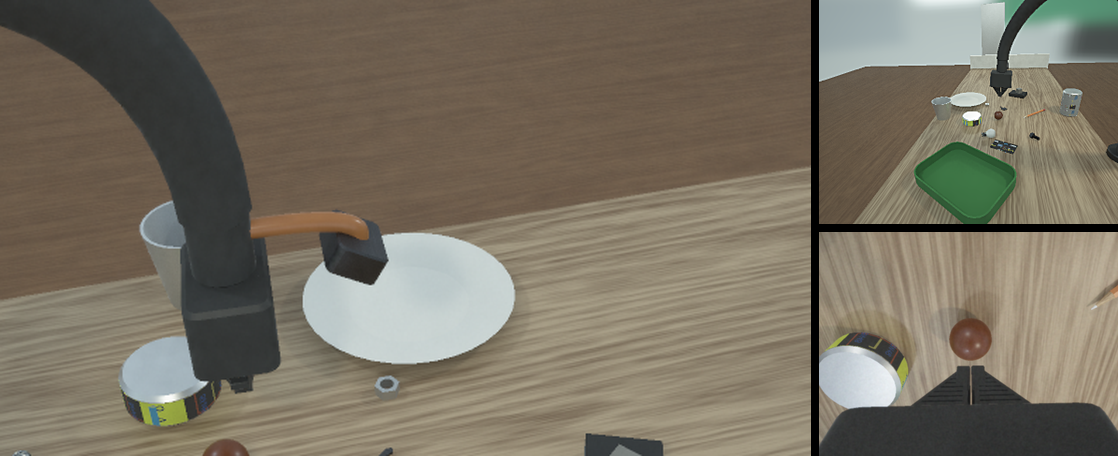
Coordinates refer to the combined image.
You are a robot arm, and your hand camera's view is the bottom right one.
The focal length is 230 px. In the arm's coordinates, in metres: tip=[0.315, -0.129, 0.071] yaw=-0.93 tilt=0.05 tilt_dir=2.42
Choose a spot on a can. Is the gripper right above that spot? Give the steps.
Can: pixel (861, 371)
Spot straight below the gripper: (974, 307)
Gap right in the picture ≈ -0.106 m
Gap up in the picture ≈ -0.052 m
Picture right, in the arm's axes = (cos(yaw), sin(yaw)) = (cos(-0.93), sin(-0.93)) = (0.598, -0.802)
Picture up, in the arm's axes = (-sin(yaw), cos(yaw)) = (0.802, 0.598)
Move = gap right · picture right + gap up · picture up = -0.106 · (0.598, -0.802) + (-0.052) · (0.802, 0.598) = (-0.105, 0.054) m
Goal = tip + move = (0.315, -0.129) + (-0.105, 0.054) = (0.210, -0.075) m
Length of the move = √((-0.105)² + 0.054²) = 0.118 m
Lined up (within 0.02 m)? 0.118 ≥ 0.02, so no
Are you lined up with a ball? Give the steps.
Ball: pixel (970, 339)
Spot straight below the gripper: (974, 307)
Gap right in the picture ≈ -0.002 m
Gap up in the picture ≈ -0.015 m
Picture right, in the arm's axes = (cos(yaw), sin(yaw)) = (cos(-0.93), sin(-0.93)) = (0.598, -0.802)
Picture up, in the arm's axes = (-sin(yaw), cos(yaw)) = (0.802, 0.598)
Move = gap right · picture right + gap up · picture up = -0.002 · (0.598, -0.802) + (-0.015) · (0.802, 0.598) = (-0.013, -0.007) m
Goal = tip + move = (0.315, -0.129) + (-0.013, -0.007) = (0.302, -0.136) m
Length of the move = √((-0.013)² + (-0.007)²) = 0.015 m
Lined up (within 0.02 m)? 0.015 < 0.02, so yes
